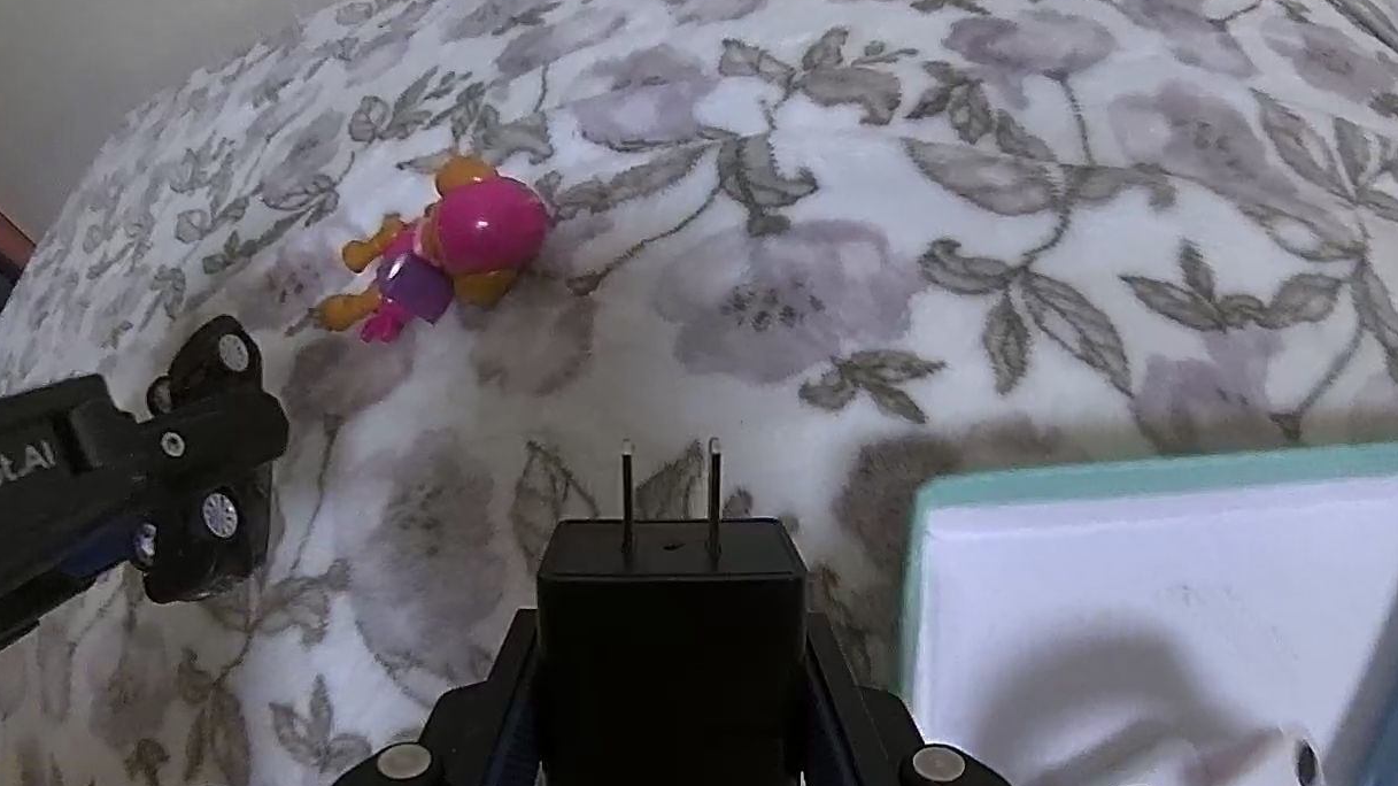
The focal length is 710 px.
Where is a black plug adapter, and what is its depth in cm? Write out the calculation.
Position in the image: (671, 626)
Edges: (540, 648), (803, 648)
Size in pixels = 803 - 540 = 263 px
Actual size ≈ 3.8 cm
Distance from the camera = focal length × actual size / size in pixels = 710 × 3.8 / 263 = 10.3 cm
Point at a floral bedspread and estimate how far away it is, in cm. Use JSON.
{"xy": [908, 191], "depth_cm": 20.0}
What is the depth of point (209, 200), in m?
0.362
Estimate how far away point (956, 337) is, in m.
0.177
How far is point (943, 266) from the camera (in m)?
0.187
